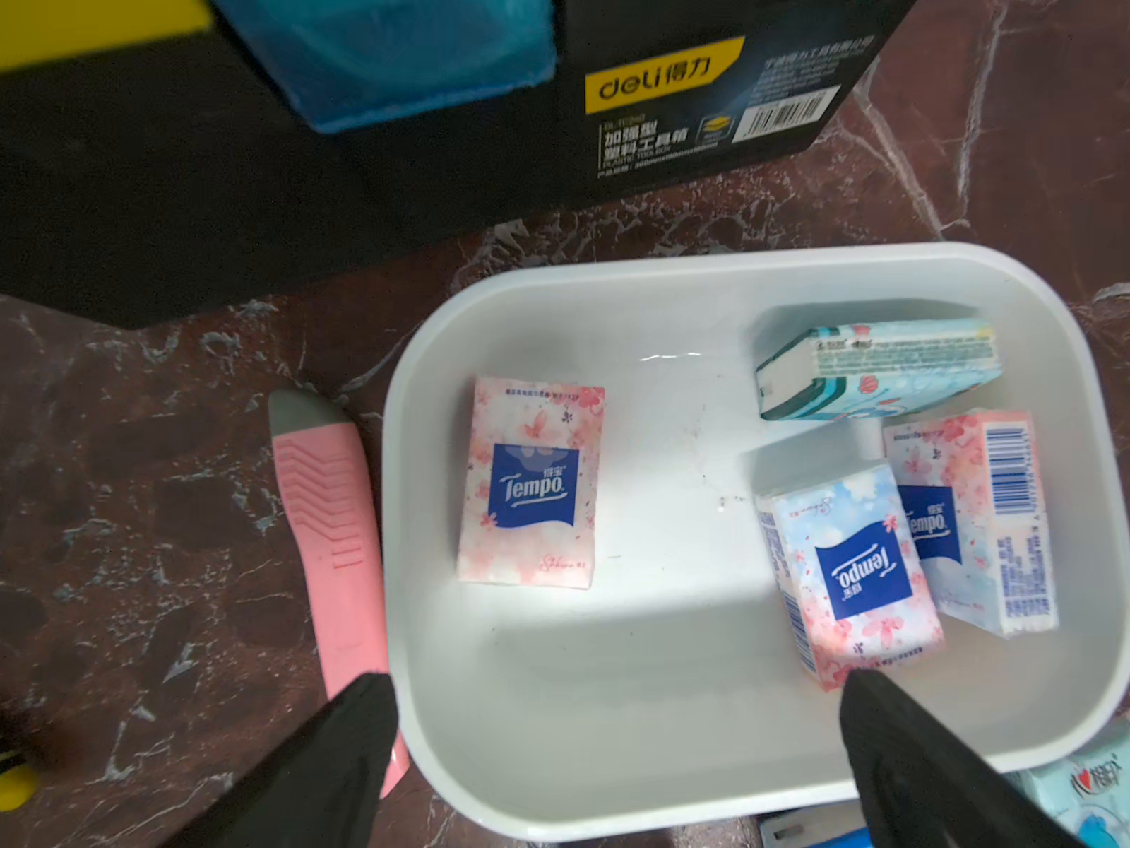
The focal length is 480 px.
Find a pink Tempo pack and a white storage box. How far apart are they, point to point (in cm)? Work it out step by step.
Pink Tempo pack: at (527, 537), depth ≈ 18.0 cm
White storage box: at (616, 708), depth ≈ 18.9 cm
Offset across the image ≈ 7.4 cm
Depth offset = 18.9 - 18.0 = 0.9 cm
Straight-line distance = √(offset across the image² + depth offset²) = √(7.4² + 0.9²) = 7.5 cm
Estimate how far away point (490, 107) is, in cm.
14.7
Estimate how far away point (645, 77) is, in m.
0.156
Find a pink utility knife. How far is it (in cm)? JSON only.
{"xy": [319, 451], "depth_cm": 19.5}
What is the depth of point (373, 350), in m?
0.216
